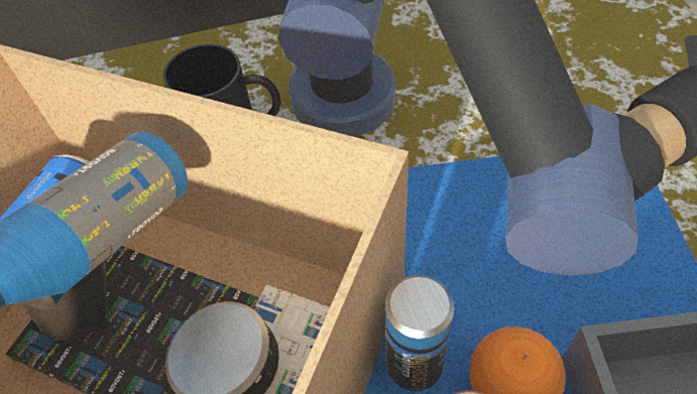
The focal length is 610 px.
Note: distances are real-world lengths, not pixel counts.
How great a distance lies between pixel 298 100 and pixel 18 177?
0.31 m

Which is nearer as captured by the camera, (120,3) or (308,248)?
(308,248)

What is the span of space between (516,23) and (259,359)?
1.057ft

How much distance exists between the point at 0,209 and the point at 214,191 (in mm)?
203

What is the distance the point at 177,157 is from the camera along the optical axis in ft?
1.59

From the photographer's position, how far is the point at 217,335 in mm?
482

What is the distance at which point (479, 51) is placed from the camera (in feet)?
1.57

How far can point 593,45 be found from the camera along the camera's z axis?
0.81 m

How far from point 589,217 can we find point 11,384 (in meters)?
0.54

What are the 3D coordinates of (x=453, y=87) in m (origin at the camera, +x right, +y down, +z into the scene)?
(0.135, -0.141, 0.785)

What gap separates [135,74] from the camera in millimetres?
833

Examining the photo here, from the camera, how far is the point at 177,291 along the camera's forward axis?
61.9cm

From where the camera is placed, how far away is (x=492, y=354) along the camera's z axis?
1.672ft

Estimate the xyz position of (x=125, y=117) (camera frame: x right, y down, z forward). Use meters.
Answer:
(-0.198, -0.071, 0.546)

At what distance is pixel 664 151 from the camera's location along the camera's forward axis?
51.9cm

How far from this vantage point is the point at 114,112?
0.55m

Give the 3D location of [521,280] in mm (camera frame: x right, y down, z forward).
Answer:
(176, 85, 621)

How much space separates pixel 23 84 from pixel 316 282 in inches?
13.21

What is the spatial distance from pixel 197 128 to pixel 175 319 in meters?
0.20
